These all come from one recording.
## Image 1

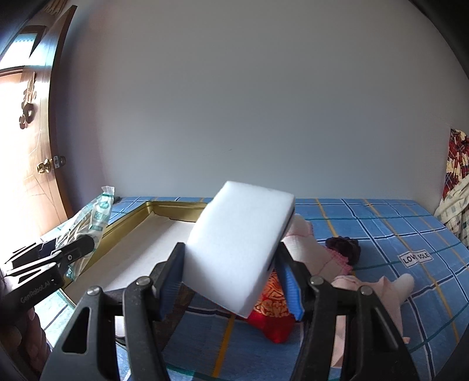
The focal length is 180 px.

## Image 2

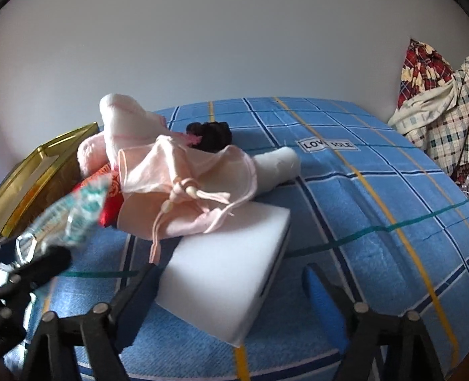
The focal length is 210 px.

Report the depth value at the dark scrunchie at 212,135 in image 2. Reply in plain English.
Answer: 27.6 centimetres.
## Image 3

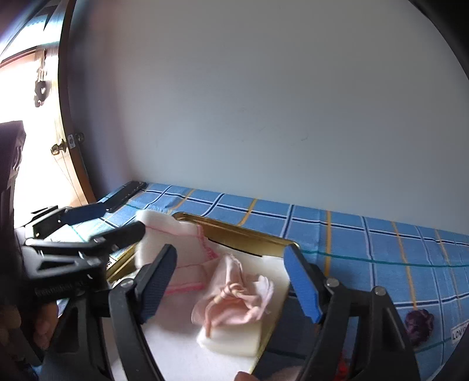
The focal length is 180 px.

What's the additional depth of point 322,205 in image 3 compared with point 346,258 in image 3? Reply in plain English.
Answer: Something like 10.6 centimetres.
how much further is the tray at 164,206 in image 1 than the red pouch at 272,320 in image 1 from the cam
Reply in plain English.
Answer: It's 23.8 centimetres farther away.
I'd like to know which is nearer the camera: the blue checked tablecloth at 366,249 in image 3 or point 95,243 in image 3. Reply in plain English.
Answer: Going with point 95,243 in image 3.
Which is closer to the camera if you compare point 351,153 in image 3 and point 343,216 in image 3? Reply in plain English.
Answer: Point 351,153 in image 3 is nearer.
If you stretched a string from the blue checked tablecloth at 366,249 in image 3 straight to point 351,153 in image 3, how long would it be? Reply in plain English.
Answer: Straight line: 17.5 centimetres.
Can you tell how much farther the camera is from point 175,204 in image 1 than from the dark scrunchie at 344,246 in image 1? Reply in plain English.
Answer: 14.6 centimetres, approximately.
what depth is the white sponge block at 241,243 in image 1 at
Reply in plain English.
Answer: Maybe 10.3 centimetres.
